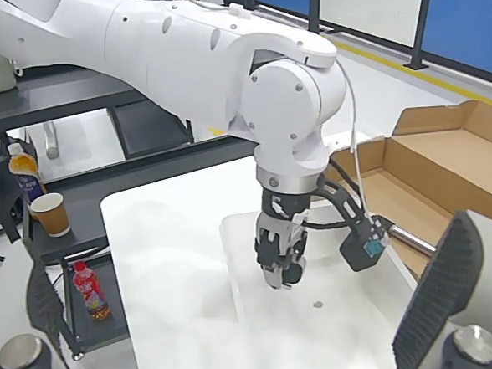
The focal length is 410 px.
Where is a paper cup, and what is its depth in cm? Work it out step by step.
Position in the image: (49, 208)
Opposite edges: (44, 194), (54, 236)
Span in pixels = √((54 - 44)² + (236 - 194)²) = 43 px
Actual span ≈ 11.7 cm
Distance from the camera = focal length · actual span / span in pixels = 410 · 11.7 / 43 = 111.6 cm
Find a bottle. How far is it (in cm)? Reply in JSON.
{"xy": [86, 282], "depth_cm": 117.2}
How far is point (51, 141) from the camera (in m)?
2.421
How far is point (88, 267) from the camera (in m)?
1.274
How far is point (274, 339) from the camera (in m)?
0.473
